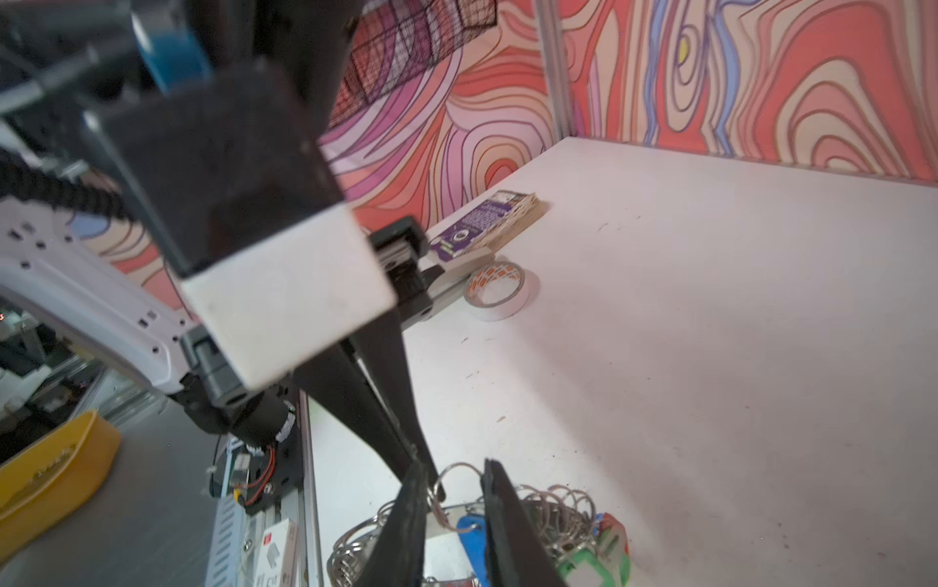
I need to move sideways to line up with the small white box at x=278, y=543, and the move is 17 cm left.
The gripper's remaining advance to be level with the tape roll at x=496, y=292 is 35 cm.
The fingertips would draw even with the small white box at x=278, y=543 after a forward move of 13 cm.
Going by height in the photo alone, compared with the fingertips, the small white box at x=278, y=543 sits lower.
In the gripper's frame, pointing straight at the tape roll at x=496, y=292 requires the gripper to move down.
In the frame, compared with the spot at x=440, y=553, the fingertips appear higher.
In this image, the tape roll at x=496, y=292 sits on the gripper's right.
